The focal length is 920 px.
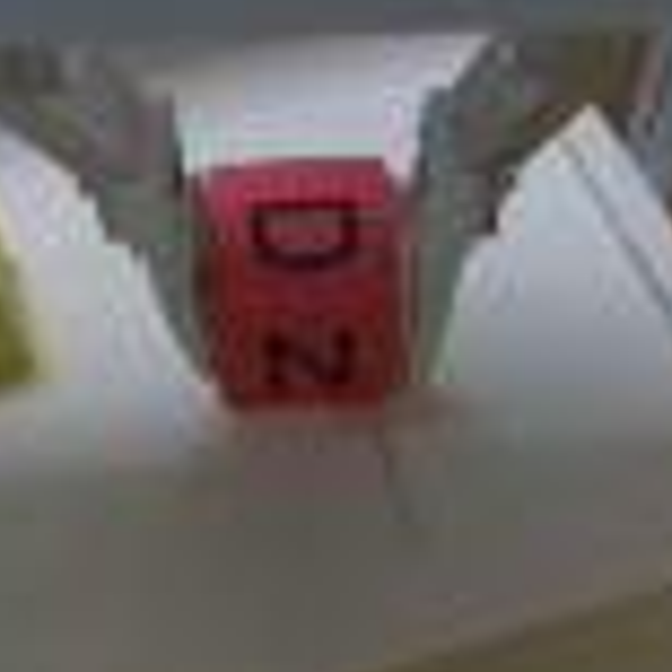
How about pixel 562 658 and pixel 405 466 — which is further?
pixel 405 466

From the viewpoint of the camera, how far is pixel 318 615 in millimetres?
174

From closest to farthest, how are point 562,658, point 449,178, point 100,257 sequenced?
1. point 562,658
2. point 449,178
3. point 100,257

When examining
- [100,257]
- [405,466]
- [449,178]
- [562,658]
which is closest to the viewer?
[562,658]

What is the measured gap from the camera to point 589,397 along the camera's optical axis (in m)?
0.199

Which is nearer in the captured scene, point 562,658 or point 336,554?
point 562,658

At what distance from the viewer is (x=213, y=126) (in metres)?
0.251

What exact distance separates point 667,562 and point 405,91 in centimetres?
14.4

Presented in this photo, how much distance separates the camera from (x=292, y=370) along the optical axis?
0.203 meters

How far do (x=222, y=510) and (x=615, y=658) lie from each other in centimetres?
9.7

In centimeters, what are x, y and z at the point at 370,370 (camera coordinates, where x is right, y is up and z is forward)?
(0.8, -0.8, 20.4)

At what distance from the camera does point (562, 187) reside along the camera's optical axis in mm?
234

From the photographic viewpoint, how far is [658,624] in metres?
0.108

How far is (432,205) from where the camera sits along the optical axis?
167 mm

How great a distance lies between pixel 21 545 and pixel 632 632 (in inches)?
4.87

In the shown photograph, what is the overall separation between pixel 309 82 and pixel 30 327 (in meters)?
0.105

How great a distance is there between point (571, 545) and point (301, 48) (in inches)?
6.44

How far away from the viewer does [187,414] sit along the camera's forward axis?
0.200 metres

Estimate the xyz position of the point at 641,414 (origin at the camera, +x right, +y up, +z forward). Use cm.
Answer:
(6.5, -1.7, 19.6)

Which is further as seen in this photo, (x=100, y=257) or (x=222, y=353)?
(x=100, y=257)

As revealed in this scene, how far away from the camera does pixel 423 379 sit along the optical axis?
0.203 metres

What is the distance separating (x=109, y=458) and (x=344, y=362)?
0.054 meters

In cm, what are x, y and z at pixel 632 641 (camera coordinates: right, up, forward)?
(3.5, -3.6, 10.8)
